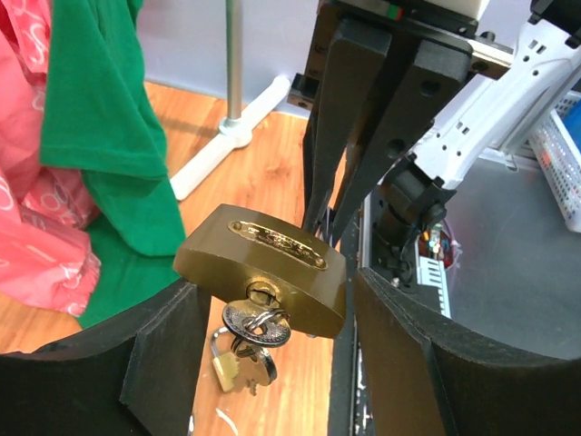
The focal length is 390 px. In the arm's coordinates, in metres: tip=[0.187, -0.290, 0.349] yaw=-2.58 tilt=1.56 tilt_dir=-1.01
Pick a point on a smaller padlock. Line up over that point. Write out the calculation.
Smaller padlock: pixel (227, 379)
Spot straight below the gripper: (279, 270)
Offset right in the image: about -0.018 m
Offset up in the image: about 0.059 m, after correcting for the viewing angle (in raw pixels, the point is below the landing spot)
Image right, in the arm's axes = (cos(yaw), sin(yaw)) = (cos(-2.58), sin(-2.58)) = (-0.846, -0.533)
Image up, in the arm's axes = (-sin(yaw), cos(yaw)) = (0.533, -0.846)
Move = offset right * image right + offset up * image up = -0.018 * (-0.846, -0.533) + 0.059 * (0.533, -0.846) = (0.047, -0.040) m
Goal = tip + move = (0.187, -0.290) + (0.047, -0.040) = (0.234, -0.330) m
Length of the move = sqrt(0.047^2 + (-0.040)^2) = 0.062 m
Lined up before the move (within 0.02 m)? 0.062 >= 0.02, so no
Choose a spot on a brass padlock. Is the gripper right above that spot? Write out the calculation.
Brass padlock: pixel (246, 253)
Spot straight below the gripper: (279, 270)
Offset right in the image: about -0.013 m
Offset up in the image: about -0.010 m, after correcting for the viewing angle (in raw pixels, the point is above the landing spot)
Image right, in the arm's axes = (cos(yaw), sin(yaw)) = (cos(-2.58), sin(-2.58)) = (-0.846, -0.533)
Image up, in the arm's axes = (-sin(yaw), cos(yaw)) = (0.533, -0.846)
Move = offset right * image right + offset up * image up = -0.013 * (-0.846, -0.533) + (-0.010) * (0.533, -0.846) = (0.006, 0.015) m
Goal = tip + move = (0.187, -0.290) + (0.006, 0.015) = (0.193, -0.275) m
Length of the move = sqrt(0.006^2 + 0.015^2) = 0.016 m
Lined up (within 0.02 m)? 0.016 < 0.02, so yes
